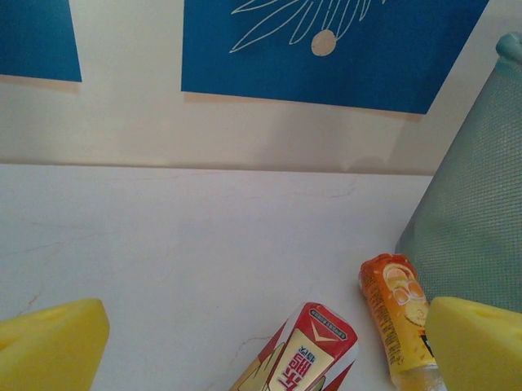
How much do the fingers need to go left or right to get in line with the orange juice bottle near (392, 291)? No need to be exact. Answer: Right by 134 millimetres.
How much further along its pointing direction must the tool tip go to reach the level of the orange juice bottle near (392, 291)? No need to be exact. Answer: ~188 millimetres.
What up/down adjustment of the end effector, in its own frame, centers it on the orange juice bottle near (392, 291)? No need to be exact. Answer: Down by 162 millimetres.
